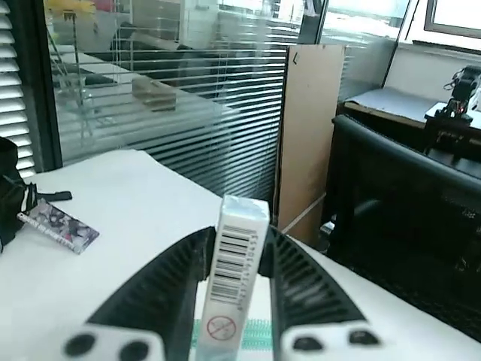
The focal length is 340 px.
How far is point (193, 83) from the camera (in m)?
0.918
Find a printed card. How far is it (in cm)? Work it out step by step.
Location: (58, 224)
Endpoints: (31, 209), (89, 244)
Span in pixels = sqrt((89 - 31)**2 + (244 - 209)**2) = 68 px
True span ~ 9.6 cm
Distance = focal length * true span / span in pixels = 340 * 9.6 / 68 = 48.0 cm
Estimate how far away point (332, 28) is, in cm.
125.6
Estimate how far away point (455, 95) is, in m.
1.007
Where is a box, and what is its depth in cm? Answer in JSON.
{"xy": [237, 263], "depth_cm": 13.3}
